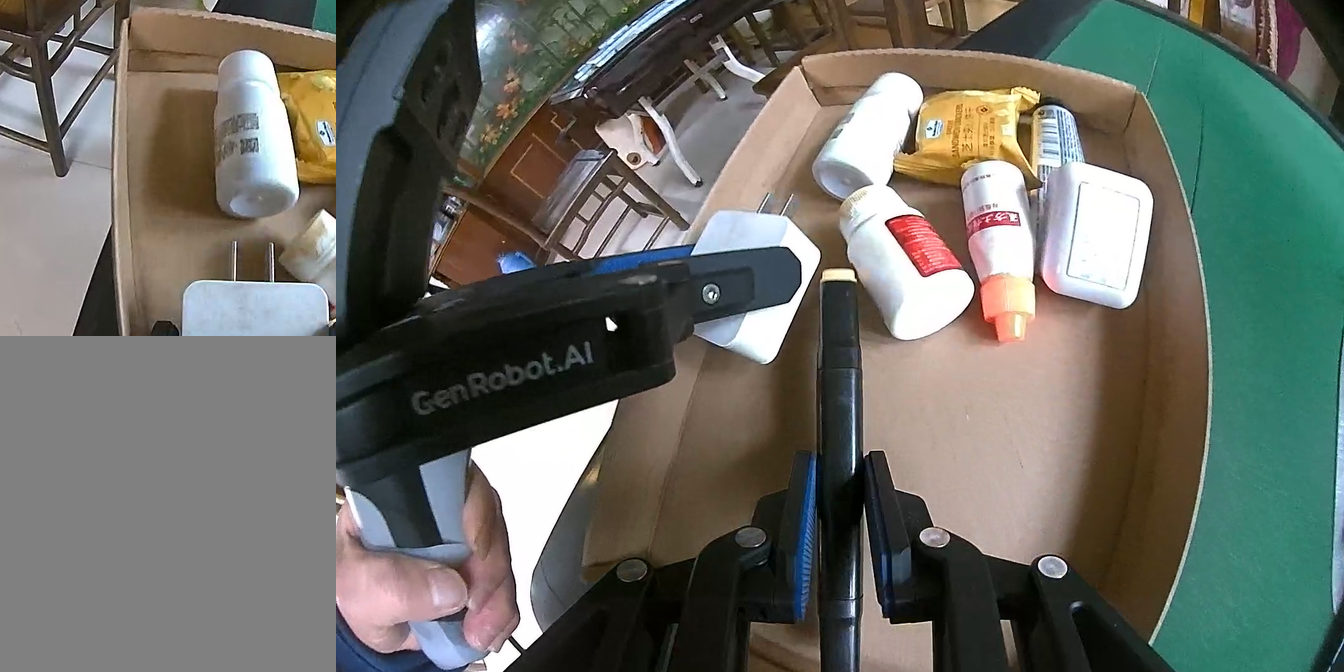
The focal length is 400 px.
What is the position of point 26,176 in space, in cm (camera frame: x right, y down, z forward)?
(-39.5, 1.2, 105.0)

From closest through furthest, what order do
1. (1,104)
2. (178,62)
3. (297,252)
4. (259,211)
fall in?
1. (297,252)
2. (259,211)
3. (178,62)
4. (1,104)

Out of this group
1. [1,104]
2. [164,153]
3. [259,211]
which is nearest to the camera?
[259,211]

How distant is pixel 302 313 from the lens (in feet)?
0.335

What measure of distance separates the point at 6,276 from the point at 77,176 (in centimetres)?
32.6

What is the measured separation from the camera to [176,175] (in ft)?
0.586

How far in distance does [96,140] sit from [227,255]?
39.50 inches

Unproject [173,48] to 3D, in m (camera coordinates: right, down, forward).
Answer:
(0.001, -0.063, 0.201)

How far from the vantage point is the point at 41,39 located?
0.677m

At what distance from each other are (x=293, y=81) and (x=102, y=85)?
1.107 metres

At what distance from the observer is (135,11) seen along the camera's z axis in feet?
0.598

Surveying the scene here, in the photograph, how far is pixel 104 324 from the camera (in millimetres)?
149

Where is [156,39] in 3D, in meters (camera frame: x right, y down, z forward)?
(-0.008, -0.066, 0.195)

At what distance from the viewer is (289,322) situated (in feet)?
0.332

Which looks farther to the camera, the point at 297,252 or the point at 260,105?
the point at 260,105

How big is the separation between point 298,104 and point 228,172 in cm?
5.9

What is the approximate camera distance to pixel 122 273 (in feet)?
0.400

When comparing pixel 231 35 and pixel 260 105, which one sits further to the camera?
pixel 231 35

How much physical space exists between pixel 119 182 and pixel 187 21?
0.310 ft

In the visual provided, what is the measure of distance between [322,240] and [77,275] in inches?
33.95

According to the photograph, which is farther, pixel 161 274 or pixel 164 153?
pixel 164 153

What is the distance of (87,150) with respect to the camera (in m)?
1.108

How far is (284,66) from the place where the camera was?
214 millimetres
